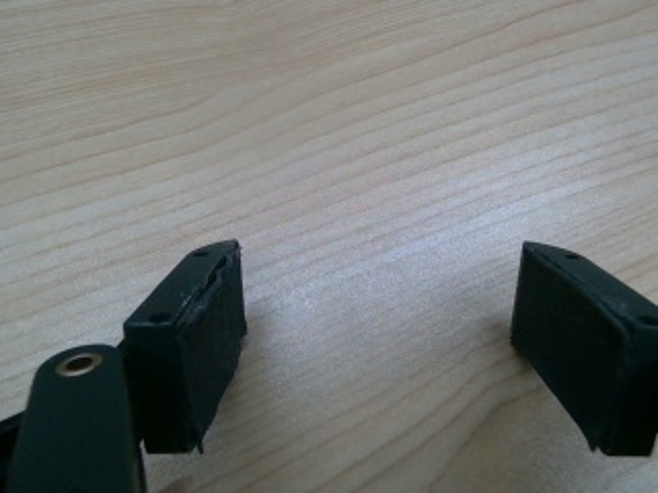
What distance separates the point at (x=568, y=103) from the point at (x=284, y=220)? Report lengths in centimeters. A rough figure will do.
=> I get 10 cm.
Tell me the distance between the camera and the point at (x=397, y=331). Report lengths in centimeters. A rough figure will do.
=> I'd estimate 11 cm.
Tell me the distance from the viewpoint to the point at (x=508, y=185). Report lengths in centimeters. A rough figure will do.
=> Its depth is about 13 cm.
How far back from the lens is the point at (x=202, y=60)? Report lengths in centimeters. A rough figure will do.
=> The camera is 16 cm from the point at (x=202, y=60).
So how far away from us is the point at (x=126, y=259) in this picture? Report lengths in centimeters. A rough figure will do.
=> Its depth is about 12 cm.
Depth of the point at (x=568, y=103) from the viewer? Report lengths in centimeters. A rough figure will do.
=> It's about 14 cm away.
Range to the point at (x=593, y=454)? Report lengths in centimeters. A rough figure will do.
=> The camera is 9 cm from the point at (x=593, y=454).
